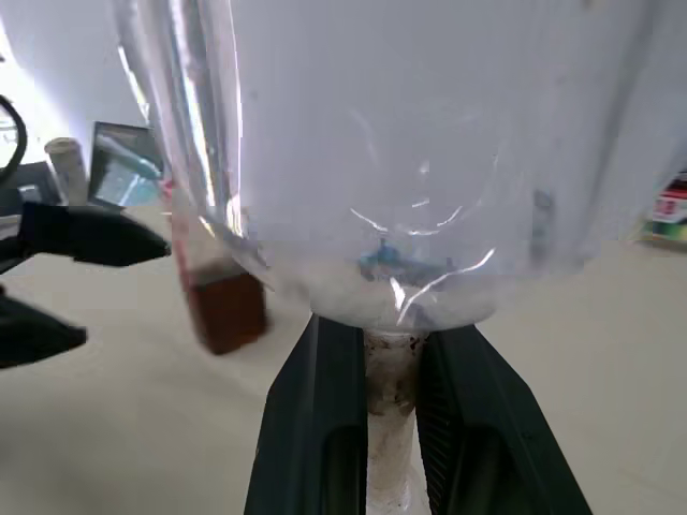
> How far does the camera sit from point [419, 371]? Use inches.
3.0in
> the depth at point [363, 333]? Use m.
0.071m
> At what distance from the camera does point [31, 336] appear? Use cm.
15.1cm
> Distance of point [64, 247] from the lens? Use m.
0.202m
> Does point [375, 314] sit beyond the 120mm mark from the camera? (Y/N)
N
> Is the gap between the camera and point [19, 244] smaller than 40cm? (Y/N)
Y
